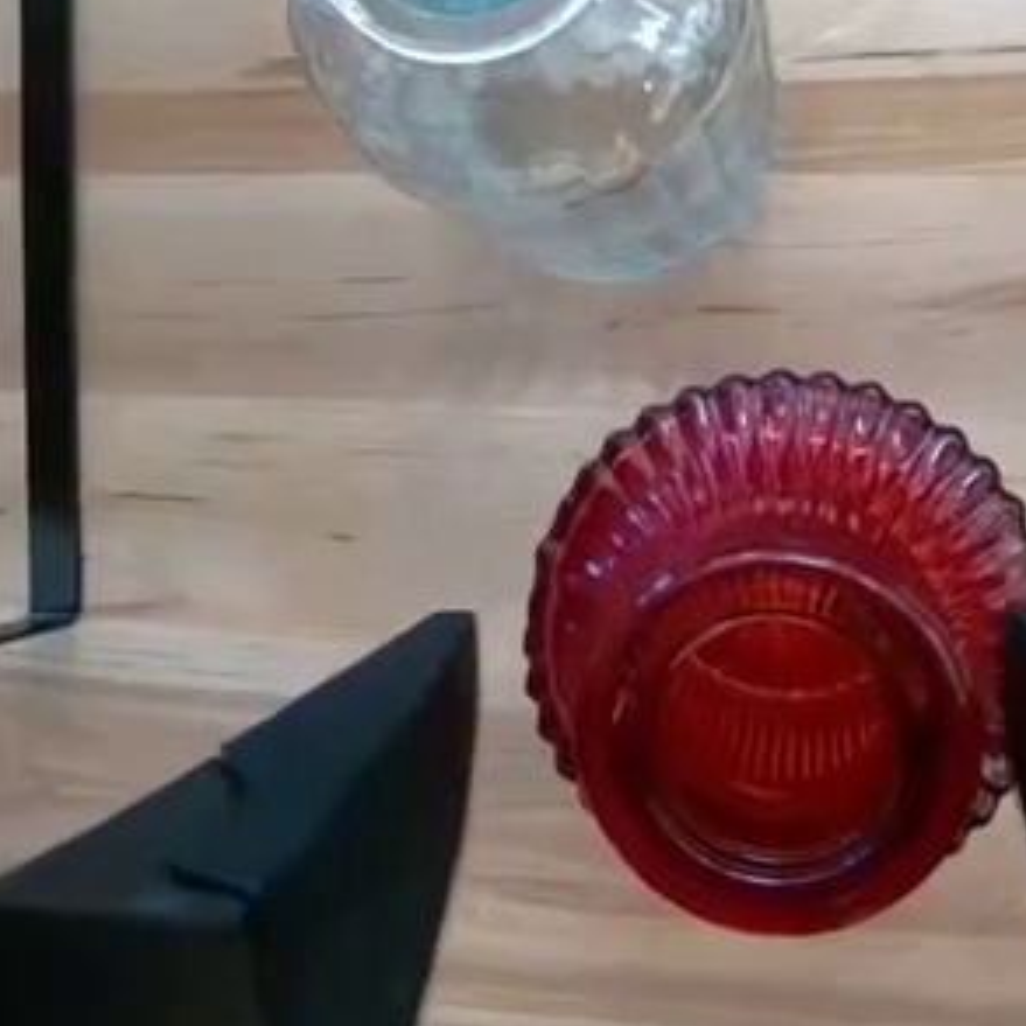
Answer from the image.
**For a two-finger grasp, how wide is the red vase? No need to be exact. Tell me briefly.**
From the image, the width of the red vase is estimated at 2 inches.

